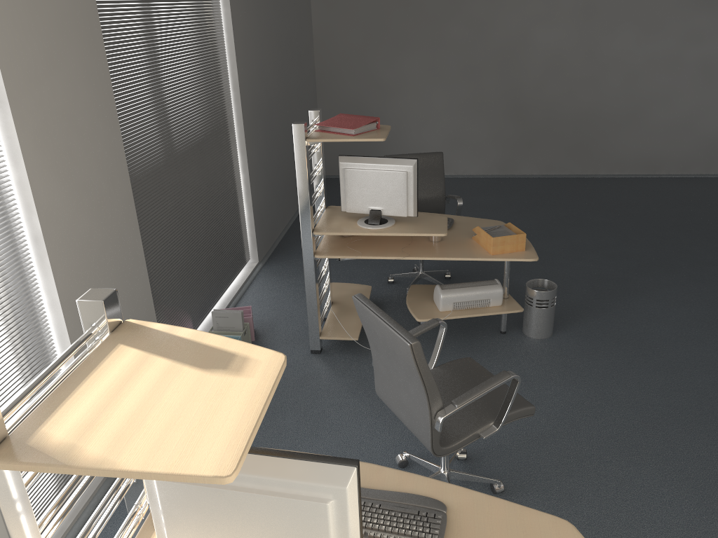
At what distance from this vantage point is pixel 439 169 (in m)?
5.09

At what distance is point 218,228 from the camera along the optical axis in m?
4.86

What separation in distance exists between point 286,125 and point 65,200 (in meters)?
4.03

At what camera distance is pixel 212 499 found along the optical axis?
4.57ft

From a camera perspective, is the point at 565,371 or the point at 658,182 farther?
the point at 658,182

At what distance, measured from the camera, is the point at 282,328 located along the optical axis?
4.61m

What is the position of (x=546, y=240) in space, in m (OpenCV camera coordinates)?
(1.82, -0.28, 6.04)

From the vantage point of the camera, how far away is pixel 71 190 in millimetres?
2830

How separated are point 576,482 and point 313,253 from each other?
6.55 feet

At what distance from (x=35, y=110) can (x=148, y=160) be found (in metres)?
1.12

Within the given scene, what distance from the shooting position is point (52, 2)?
2.67m

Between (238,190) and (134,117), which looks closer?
(134,117)

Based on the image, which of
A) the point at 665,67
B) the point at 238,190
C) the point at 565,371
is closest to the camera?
the point at 565,371

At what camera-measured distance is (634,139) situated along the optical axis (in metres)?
7.79

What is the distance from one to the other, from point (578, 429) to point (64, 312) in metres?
2.70

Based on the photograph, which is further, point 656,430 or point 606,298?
point 606,298

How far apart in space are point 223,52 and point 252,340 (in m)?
2.28

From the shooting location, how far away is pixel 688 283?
16.6ft

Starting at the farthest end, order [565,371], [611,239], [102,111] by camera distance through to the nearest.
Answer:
[611,239], [565,371], [102,111]

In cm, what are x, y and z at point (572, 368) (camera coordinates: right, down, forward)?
(137, 64, 398)

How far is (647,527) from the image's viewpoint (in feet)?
9.14

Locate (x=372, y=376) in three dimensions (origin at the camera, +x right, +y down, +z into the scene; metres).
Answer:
(0.09, 0.69, 3.98)

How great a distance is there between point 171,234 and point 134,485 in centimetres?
248
